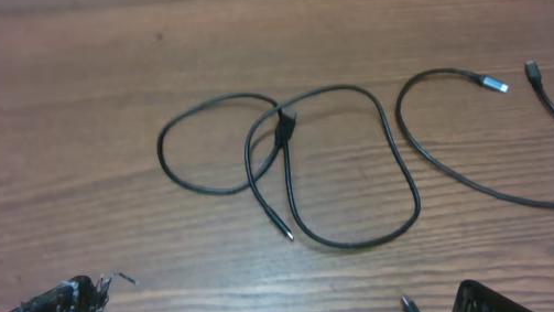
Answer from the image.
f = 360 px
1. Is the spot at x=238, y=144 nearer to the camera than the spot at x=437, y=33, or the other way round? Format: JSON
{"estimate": "spot at x=238, y=144"}
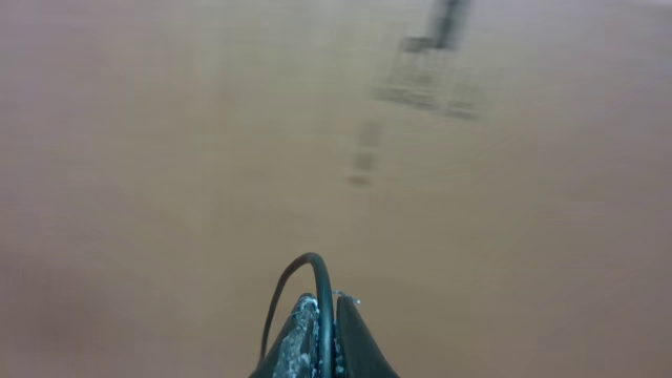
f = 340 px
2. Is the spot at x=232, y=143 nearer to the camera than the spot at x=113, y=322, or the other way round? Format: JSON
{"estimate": "spot at x=232, y=143"}
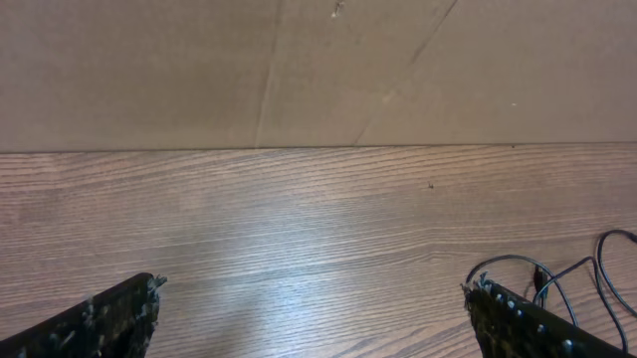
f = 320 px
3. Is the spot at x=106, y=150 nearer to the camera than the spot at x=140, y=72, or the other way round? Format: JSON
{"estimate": "spot at x=140, y=72"}
